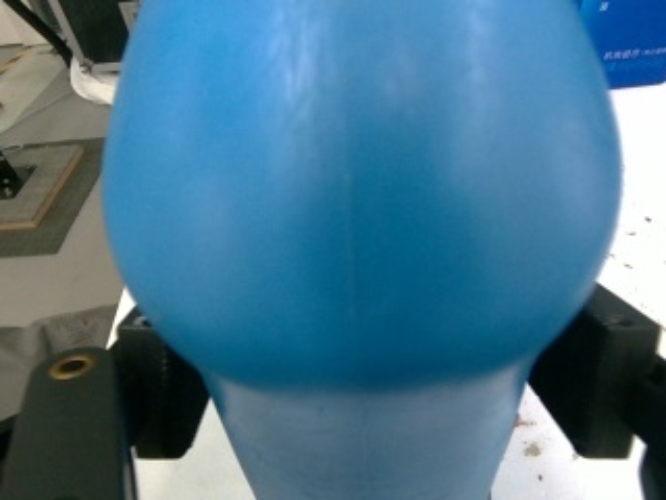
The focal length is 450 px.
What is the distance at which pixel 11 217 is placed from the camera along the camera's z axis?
1.29 meters

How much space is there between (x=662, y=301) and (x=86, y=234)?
1.35 m

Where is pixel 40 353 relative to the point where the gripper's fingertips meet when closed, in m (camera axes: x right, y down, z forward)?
(-0.227, 0.072, 0.222)

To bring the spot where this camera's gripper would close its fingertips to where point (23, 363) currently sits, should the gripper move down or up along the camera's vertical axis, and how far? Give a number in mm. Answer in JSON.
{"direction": "down", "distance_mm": 77}

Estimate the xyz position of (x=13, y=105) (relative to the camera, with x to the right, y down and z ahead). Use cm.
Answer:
(-133.0, -60.2, 183.5)

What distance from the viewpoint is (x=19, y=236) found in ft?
4.18

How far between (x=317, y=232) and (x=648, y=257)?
0.836 ft

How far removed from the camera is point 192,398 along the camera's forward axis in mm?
81

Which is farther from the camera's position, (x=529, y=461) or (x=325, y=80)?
(x=529, y=461)

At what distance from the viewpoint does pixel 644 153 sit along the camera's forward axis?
29.7 cm

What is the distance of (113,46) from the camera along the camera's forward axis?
176.9cm

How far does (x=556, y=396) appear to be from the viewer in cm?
8.2

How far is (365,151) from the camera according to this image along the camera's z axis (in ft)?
0.13

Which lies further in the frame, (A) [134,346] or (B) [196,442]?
(B) [196,442]

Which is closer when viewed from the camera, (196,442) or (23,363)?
(196,442)

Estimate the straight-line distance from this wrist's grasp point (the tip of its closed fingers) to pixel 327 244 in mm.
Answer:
72

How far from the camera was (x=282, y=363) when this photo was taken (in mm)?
46

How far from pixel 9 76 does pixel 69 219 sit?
1.28 meters

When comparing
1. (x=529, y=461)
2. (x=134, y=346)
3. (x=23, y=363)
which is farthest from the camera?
(x=23, y=363)

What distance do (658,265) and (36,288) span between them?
1.30 m

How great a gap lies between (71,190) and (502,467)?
1547 millimetres

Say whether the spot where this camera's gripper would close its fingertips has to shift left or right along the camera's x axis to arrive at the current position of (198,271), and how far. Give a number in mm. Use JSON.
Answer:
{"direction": "left", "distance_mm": 19}

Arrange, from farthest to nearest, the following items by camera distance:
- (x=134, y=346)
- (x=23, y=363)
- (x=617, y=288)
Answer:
(x=23, y=363), (x=617, y=288), (x=134, y=346)

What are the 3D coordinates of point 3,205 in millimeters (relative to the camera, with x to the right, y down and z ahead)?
(-998, -135, 1334)

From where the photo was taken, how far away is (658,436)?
0.07 meters

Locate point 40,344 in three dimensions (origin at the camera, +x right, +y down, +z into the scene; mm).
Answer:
(-226, 73, 342)

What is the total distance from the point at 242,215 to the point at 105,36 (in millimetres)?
2089
